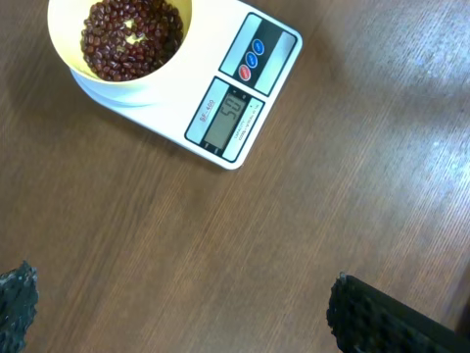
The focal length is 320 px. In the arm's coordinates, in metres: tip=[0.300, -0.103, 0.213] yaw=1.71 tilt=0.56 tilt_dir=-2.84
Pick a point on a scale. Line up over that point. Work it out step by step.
Scale: pixel (225, 76)
Going straight down, the gripper lands at: (209, 233)
Error right in the picture ~ 0.015 m
Error up in the picture ~ 0.150 m
Picture right, in the arm's axes = (cos(yaw), sin(yaw)) = (cos(1.71), sin(1.71)) = (-0.139, 0.990)
Picture up, in the arm's axes = (-sin(yaw), cos(yaw)) = (-0.990, -0.139)
Move = error right * picture right + error up * picture up = 0.015 * (-0.139, 0.990) + 0.150 * (-0.990, -0.139) = (-0.151, -0.006) m
Goal = tip + move = (0.300, -0.103) + (-0.151, -0.006) = (0.149, -0.109) m
Distance to move = sqrt((-0.151)**2 + (-0.006)**2) = 0.151 m
Lined up before the move (within 0.02 m)? 0.151 >= 0.02, so no
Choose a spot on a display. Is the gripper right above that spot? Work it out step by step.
Display: pixel (225, 119)
Going straight down, the gripper lands at: (209, 233)
Error right in the picture ~ 0.015 m
Error up in the picture ~ 0.110 m
Picture right, in the arm's axes = (cos(yaw), sin(yaw)) = (cos(1.71), sin(1.71)) = (-0.139, 0.990)
Picture up, in the arm's axes = (-sin(yaw), cos(yaw)) = (-0.990, -0.139)
Move = error right * picture right + error up * picture up = 0.015 * (-0.139, 0.990) + 0.110 * (-0.990, -0.139) = (-0.111, 0.000) m
Goal = tip + move = (0.300, -0.103) + (-0.111, 0.000) = (0.189, -0.103) m
Distance to move = sqrt((-0.111)**2 + 0.000**2) = 0.111 m
Lined up (within 0.02 m)? 0.111 >= 0.02, so no
